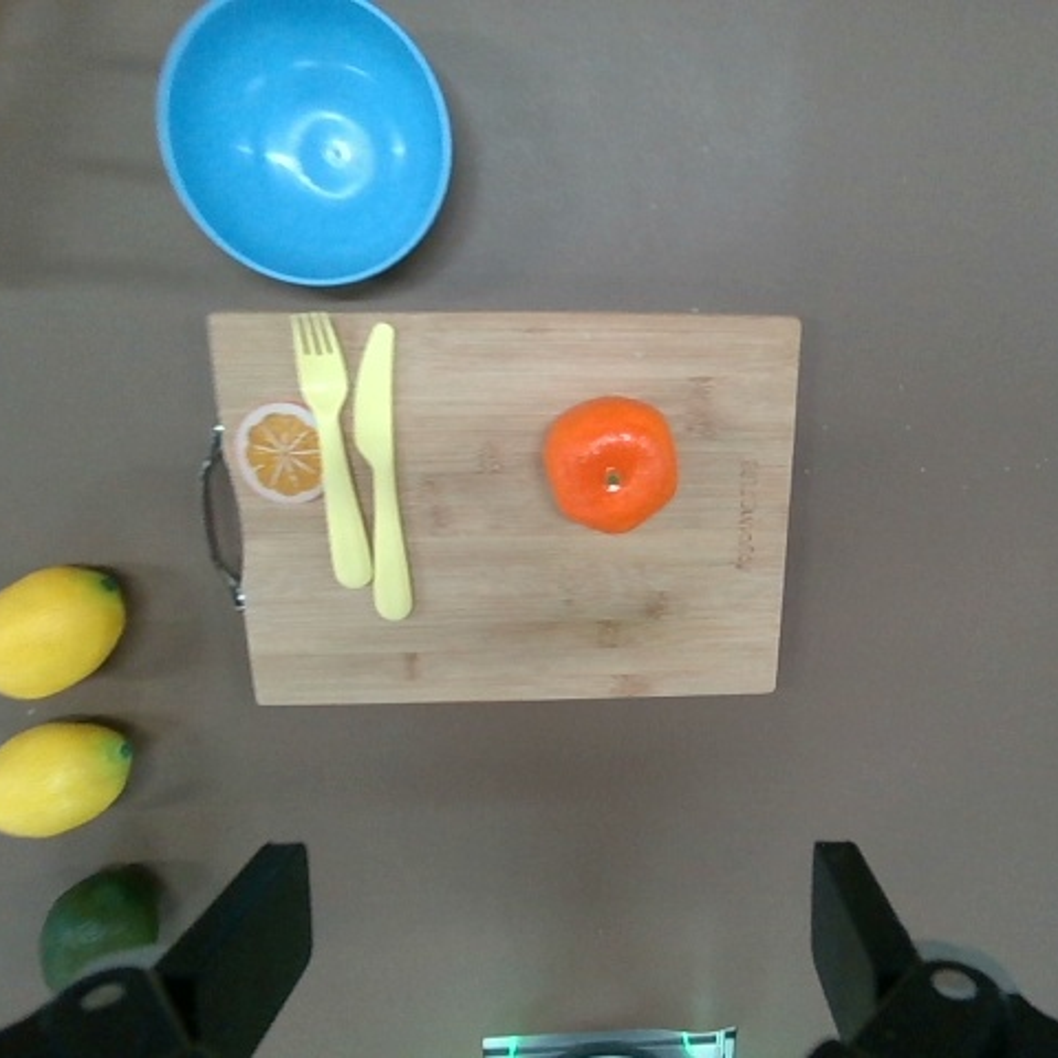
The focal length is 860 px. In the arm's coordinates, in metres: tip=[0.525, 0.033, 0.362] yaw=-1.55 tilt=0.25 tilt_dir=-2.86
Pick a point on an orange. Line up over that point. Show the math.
Orange: pixel (607, 452)
Going straight down, the gripper lands at: (558, 475)
Offset right in the picture ≈ 0.025 m
Offset up in the picture ≈ 0.012 m
Picture right, in the arm's axes = (cos(yaw), sin(yaw)) = (cos(-1.55), sin(-1.55)) = (0.021, -1.000)
Picture up, in the arm's axes = (-sin(yaw), cos(yaw)) = (1.000, 0.021)
Move = offset right × picture right + offset up × picture up = 0.025 × (0.021, -1.000) + 0.012 × (1.000, 0.021) = (0.013, -0.025) m
Goal = tip + move = (0.525, 0.033) + (0.013, -0.025) = (0.538, 0.008) m
Distance to move = √(0.013² + (-0.025)²) = 0.028 m
Lined up already (within 0.02 m)? 0.028 ≥ 0.02, so no
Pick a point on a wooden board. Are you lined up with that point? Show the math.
Wooden board: pixel (534, 605)
Going straight down, the gripper lands at: (558, 475)
Offset right in the picture ≈ -0.018 m
Offset up in the picture ≈ -0.094 m
Picture right, in the arm's axes = (cos(yaw), sin(yaw)) = (cos(-1.55), sin(-1.55)) = (0.021, -1.000)
Picture up, in the arm's axes = (-sin(yaw), cos(yaw)) = (1.000, 0.021)
Move = offset right × picture right + offset up × picture up = -0.018 × (0.021, -1.000) + (-0.094) × (1.000, 0.021) = (-0.094, 0.016) m
Goal = tip + move = (0.525, 0.033) + (-0.094, 0.016) = (0.431, 0.049) m
Distance to move = √((-0.094)² + 0.016²) = 0.095 m
Lined up (within 0.02 m)? 0.095 ≥ 0.02, so no
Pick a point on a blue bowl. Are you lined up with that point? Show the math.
Blue bowl: pixel (298, 115)
Going straight down, the gripper lands at: (558, 475)
Offset right in the picture ≈ -0.125 m
Offset up in the picture ≈ 0.180 m
Picture right, in the arm's axes = (cos(yaw), sin(yaw)) = (cos(-1.55), sin(-1.55)) = (0.021, -1.000)
Picture up, in the arm's axes = (-sin(yaw), cos(yaw)) = (1.000, 0.021)
Move = offset right × picture right + offset up × picture up = -0.125 × (0.021, -1.000) + 0.180 × (1.000, 0.021) = (0.177, 0.129) m
Goal = tip + move = (0.525, 0.033) + (0.177, 0.129) = (0.702, 0.162) m
Distance to move = √(0.177² + 0.129²) = 0.219 m
Lined up (within 0.02 m)? 0.219 ≥ 0.02, so no
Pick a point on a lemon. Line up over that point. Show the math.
Lemon: pixel (45, 633)
Going straight down, the gripper lands at: (558, 475)
Offset right in the picture ≈ -0.285 m
Offset up in the picture ≈ -0.081 m
Picture right, in the arm's axes = (cos(yaw), sin(yaw)) = (cos(-1.55), sin(-1.55)) = (0.021, -1.000)
Picture up, in the arm's axes = (-sin(yaw), cos(yaw)) = (1.000, 0.021)
Move = offset right × picture right + offset up × picture up = -0.285 × (0.021, -1.000) + (-0.081) × (1.000, 0.021) = (-0.087, 0.283) m
Goal = tip + move = (0.525, 0.033) + (-0.087, 0.283) = (0.438, 0.316) m
Distance to move = √((-0.087)² + 0.283²) = 0.296 m
Lined up already (within 0.02 m)? 0.296 ≥ 0.02, so no
